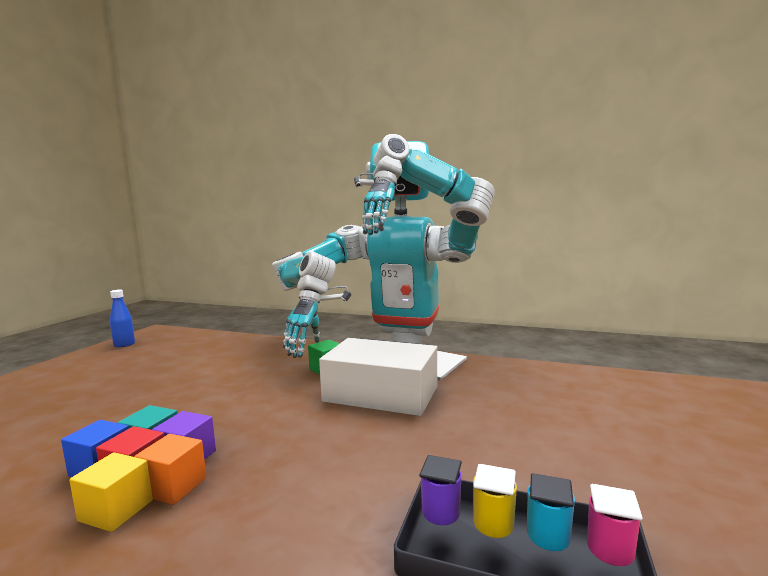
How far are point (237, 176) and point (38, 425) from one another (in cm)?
455.6

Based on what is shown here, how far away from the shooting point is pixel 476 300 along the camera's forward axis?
422.6 cm

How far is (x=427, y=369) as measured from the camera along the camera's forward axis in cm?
71.7

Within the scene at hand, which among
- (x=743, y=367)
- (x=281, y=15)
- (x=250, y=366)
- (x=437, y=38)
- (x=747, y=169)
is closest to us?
(x=250, y=366)

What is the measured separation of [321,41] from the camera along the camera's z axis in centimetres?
423.6

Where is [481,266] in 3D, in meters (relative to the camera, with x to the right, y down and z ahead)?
(0.940, -0.207, 4.145)

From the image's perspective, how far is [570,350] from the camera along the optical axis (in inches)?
135.69

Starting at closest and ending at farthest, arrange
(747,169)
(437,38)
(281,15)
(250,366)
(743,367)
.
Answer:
1. (250,366)
2. (743,367)
3. (747,169)
4. (437,38)
5. (281,15)

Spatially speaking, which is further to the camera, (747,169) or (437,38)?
(437,38)

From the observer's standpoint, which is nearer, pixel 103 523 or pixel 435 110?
pixel 103 523

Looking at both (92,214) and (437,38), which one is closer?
(437,38)

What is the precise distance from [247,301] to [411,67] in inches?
123.29

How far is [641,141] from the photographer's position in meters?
3.515

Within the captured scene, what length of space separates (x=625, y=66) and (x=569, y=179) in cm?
94.0

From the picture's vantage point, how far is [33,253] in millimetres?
4400

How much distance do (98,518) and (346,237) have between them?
84.1cm

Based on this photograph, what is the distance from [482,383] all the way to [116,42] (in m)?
6.202

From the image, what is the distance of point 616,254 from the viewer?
373.7 centimetres

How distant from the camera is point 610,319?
151.77 inches

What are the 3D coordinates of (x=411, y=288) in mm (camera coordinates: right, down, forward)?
(74, 1, 1158)

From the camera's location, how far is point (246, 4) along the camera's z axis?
14.506ft

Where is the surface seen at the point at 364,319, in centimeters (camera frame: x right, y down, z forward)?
(-20.4, 32.9, 449.5)

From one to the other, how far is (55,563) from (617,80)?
167.64 inches
